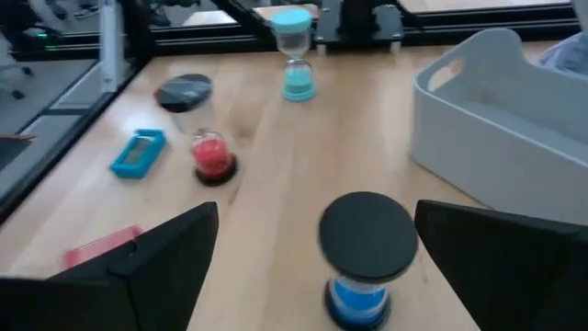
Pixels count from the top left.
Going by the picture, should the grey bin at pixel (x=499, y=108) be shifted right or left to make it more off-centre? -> Right.
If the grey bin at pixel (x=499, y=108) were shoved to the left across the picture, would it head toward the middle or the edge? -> The middle.
